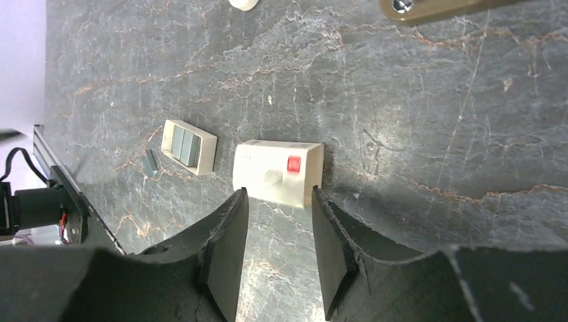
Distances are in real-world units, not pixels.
Operator: Any idea how far the spot at pixel (x=232, y=90) is from the spot at pixel (x=117, y=122)?
Robot: 0.21m
Operator: Along the camera's optical axis, how much farther is the spot at pixel (x=39, y=64) than the spot at pixel (x=217, y=257)?
Robot: 0.55m
Operator: What's the additional depth of the spot at pixel (x=117, y=122) compared with the spot at pixel (x=473, y=61)?
Robot: 0.23m
